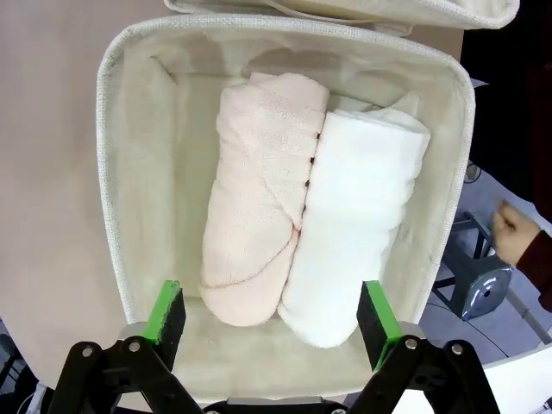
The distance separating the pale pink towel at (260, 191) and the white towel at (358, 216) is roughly 73 mm.
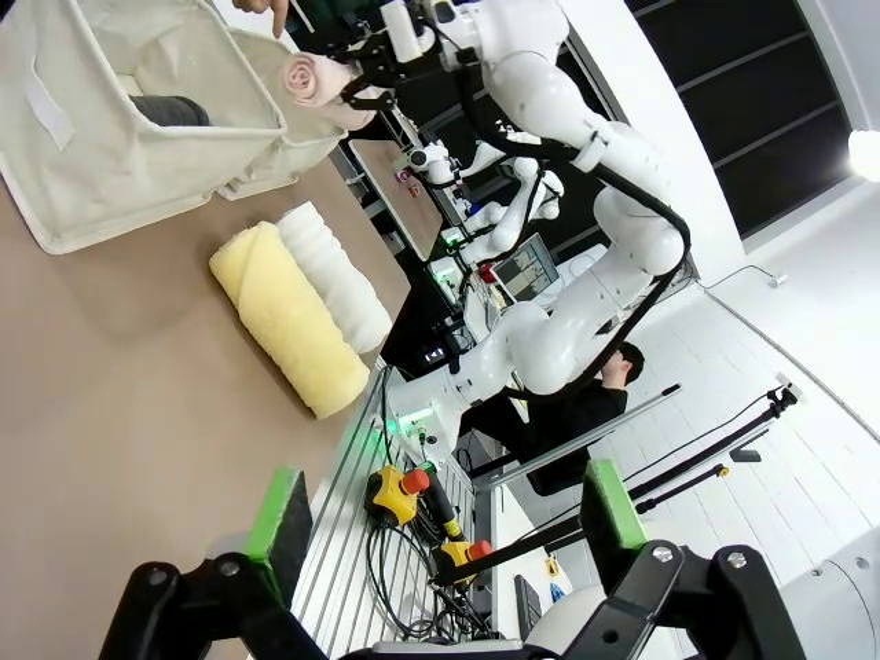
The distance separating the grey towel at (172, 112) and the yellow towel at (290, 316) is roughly 244 mm.
